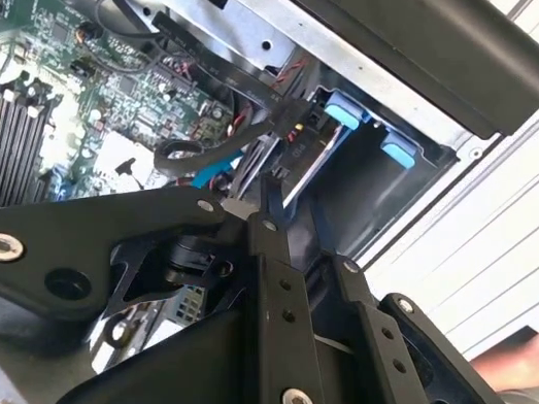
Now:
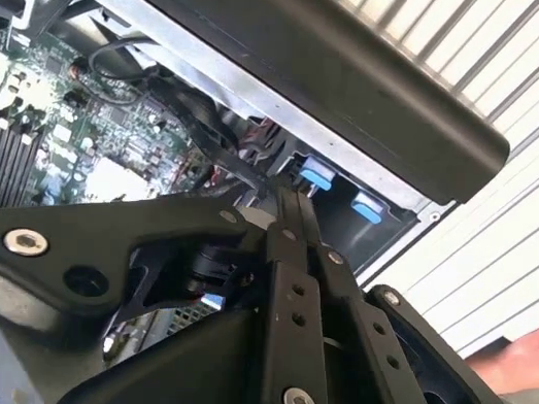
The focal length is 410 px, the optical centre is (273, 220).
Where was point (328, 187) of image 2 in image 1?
[355, 125]
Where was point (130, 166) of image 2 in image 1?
[139, 140]
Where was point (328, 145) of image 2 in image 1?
[356, 69]
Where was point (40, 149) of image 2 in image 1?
[47, 125]
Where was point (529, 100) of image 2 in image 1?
out of view
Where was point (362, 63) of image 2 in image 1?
out of view
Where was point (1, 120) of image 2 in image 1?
[7, 91]
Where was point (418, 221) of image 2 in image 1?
[458, 159]
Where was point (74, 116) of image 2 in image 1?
[82, 88]
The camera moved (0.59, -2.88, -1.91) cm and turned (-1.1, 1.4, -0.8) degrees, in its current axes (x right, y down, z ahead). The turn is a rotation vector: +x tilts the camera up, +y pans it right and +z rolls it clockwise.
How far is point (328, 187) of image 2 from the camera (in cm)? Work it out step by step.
Same point in image 1: (355, 125)
Lens distortion: small
Corrected for the turn = (355, 125) rotated by (1.1, -1.4, 0.8) degrees = (346, 118)
Shift in y = 118 - 187 = -69 px
Pixels from centre = 118 - 220 = -102 px
Depth = (focal length * move down - pixels from centre * move ahead) / shift = (410 * (-2.88) - (-102) * (-1.91)) / (-69) = (-1180.8 - 194.82) / (-69) = -1375.62 / (-69) = 19.9 cm
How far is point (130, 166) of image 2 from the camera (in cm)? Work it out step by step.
Same point in image 1: (139, 140)
Lens distortion: small
Corrected for the turn = (139, 140) rotated by (1.1, -1.4, 0.8) degrees = (128, 129)
Shift in y = 129 - 166 = -37 px
Pixels from centre = 129 - 220 = -91 px
Depth = (focal length * move down - pixels from centre * move ahead) / shift = (410 * (-2.88) - (-91) * (-1.91)) / (-37) = (-1180.8 - 173.81) / (-37) = -1354.61 / (-37) = 36.6 cm
